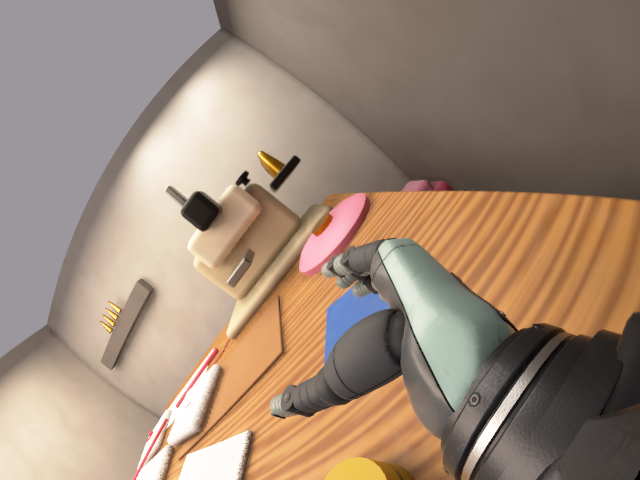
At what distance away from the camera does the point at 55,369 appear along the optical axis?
1.41 m

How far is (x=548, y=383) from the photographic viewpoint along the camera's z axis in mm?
36

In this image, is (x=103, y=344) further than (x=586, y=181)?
Yes

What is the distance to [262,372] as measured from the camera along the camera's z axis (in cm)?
65.5

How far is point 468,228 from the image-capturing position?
387 millimetres

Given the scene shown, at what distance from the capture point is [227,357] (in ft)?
3.51

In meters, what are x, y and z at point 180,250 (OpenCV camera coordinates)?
(-1.110, 0.084, 1.880)

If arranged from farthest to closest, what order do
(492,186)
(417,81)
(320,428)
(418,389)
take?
1. (492,186)
2. (417,81)
3. (320,428)
4. (418,389)

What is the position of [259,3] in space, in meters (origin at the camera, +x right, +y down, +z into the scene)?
(-0.361, -1.411, 1.080)

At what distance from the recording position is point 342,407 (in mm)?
349

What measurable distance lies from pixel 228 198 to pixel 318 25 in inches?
40.49

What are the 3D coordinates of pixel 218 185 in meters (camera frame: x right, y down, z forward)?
(-0.771, -0.414, 1.858)

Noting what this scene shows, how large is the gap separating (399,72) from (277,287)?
120.0cm

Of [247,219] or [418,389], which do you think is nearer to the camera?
[418,389]

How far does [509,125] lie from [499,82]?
21.6 centimetres

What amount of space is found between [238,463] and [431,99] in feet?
4.98

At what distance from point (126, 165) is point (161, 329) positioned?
144.5 cm

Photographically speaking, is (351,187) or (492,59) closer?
(492,59)

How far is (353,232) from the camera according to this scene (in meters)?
0.81

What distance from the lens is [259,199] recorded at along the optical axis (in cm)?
128.5

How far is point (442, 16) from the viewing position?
597 millimetres

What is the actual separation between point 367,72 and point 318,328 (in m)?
1.31

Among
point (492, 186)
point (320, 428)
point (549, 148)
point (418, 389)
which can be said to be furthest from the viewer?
point (492, 186)
